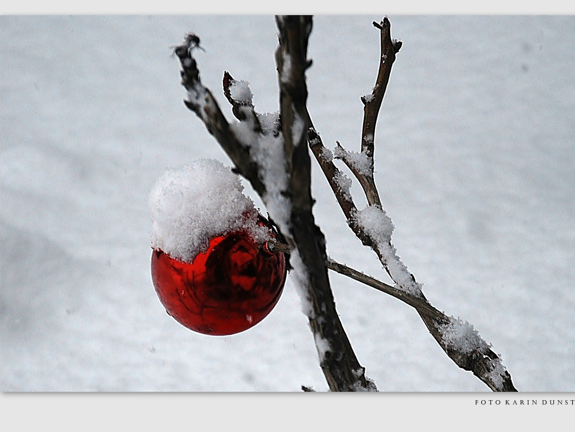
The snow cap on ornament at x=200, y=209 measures 1.8 in across.
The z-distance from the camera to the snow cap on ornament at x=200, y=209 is 17.0 in.
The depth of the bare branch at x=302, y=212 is 14.6 in.
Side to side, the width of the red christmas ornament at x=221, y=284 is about 2.3 in.
